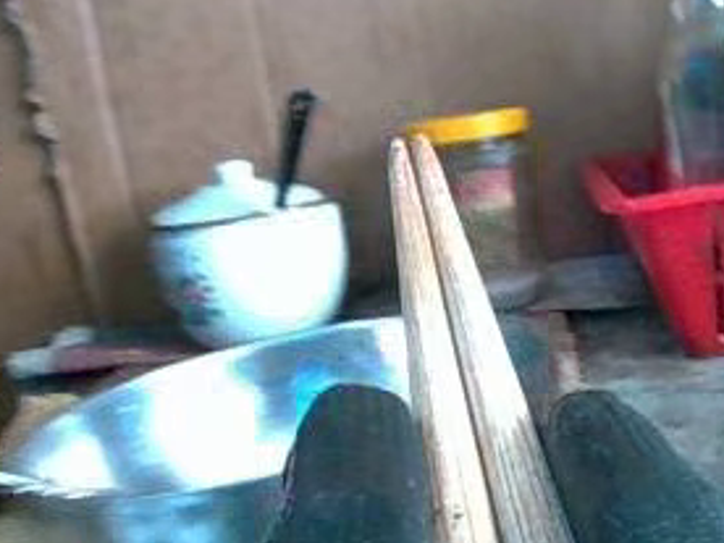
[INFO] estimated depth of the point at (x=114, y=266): 76 cm
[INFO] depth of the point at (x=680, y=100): 51 cm
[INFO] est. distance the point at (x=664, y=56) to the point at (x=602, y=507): 47 cm
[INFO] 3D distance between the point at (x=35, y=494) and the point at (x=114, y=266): 52 cm
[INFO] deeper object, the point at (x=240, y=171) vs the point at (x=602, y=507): The point at (x=240, y=171)
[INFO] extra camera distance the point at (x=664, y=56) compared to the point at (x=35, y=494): 26 cm
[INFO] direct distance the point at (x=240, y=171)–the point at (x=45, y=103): 17 cm
